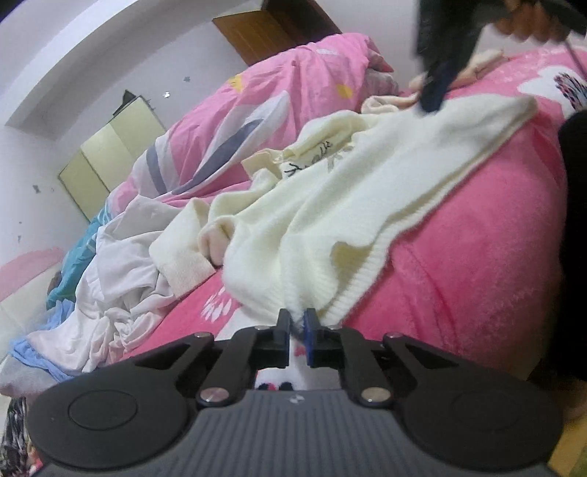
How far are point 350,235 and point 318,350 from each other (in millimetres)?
111

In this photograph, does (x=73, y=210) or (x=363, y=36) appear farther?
(x=73, y=210)

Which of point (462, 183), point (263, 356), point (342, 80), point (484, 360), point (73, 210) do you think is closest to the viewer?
point (263, 356)

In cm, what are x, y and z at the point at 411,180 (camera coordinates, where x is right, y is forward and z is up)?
(9.7, 20.8, 6.0)

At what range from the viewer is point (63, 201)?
1606mm

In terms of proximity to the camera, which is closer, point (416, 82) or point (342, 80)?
point (416, 82)

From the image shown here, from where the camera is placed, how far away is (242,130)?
0.543 metres

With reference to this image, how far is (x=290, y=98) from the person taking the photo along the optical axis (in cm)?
56.4

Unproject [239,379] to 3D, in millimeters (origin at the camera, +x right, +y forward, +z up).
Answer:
(-15, 67, -34)

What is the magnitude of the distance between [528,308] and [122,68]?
9.949 ft

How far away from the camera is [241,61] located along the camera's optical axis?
2034 millimetres

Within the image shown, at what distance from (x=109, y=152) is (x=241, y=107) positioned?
1.913 m

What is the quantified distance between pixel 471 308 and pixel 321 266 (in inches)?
3.98

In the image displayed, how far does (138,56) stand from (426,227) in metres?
2.912

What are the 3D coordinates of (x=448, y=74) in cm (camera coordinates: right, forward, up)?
(14.6, 19.0, 17.1)

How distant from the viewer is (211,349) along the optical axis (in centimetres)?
9.0

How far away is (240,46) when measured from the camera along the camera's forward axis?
1926 millimetres

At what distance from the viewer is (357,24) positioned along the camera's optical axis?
1.416 meters

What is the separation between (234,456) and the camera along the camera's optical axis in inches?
1.57

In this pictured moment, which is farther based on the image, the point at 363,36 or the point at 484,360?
the point at 363,36

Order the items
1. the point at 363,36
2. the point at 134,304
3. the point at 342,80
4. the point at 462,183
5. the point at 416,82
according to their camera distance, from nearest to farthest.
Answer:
the point at 462,183 < the point at 134,304 < the point at 416,82 < the point at 342,80 < the point at 363,36

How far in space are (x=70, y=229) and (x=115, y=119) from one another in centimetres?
98.4

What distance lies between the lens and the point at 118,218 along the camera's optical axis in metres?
0.477
